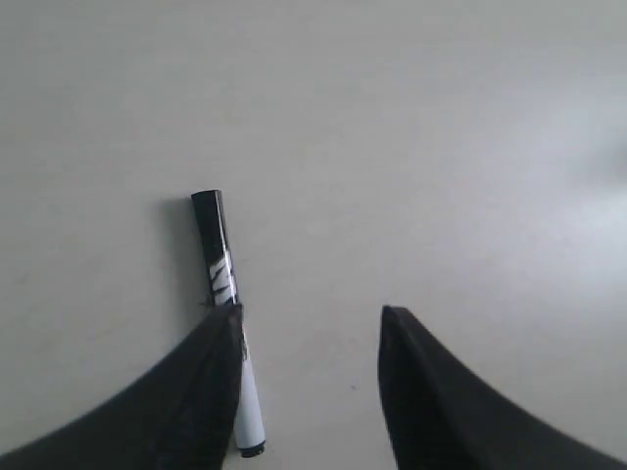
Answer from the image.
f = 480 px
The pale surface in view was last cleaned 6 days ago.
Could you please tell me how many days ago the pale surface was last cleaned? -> It was last cleaned 6 days ago.
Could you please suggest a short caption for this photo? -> Black and white marker beneath a gripper
Now find how far the point at 508,401 is from the marker at 222,284. -> approx 19.6 cm
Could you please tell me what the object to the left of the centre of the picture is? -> It looks like a marker pen with a black part and a white part.
What's the distance from my viewpoint to the marker at 222,284? -> Roughly 25.8 cm.
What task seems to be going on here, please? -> Possibly picking up a marker
Need depth of the point at 273,117 from the camera. -> The depth is 30.1 cm.
